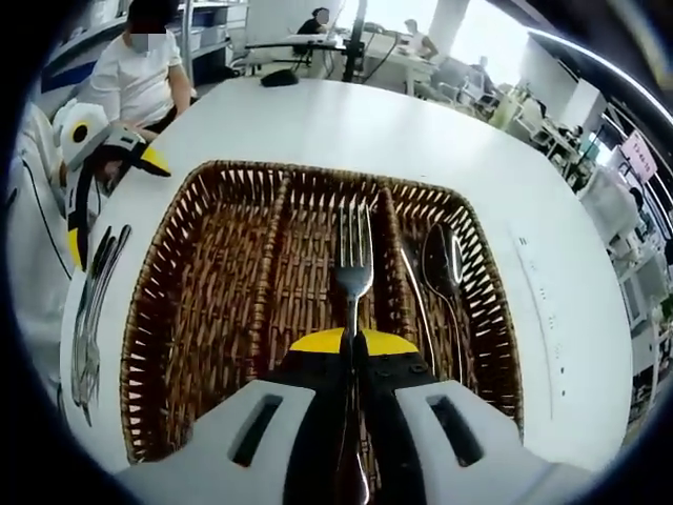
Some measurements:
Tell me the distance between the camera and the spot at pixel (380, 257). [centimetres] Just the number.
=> 17.5
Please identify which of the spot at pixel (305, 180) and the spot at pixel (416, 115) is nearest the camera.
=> spot at pixel (305, 180)
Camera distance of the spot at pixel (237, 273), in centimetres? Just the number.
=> 15.7
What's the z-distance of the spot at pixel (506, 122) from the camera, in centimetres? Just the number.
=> 238.7
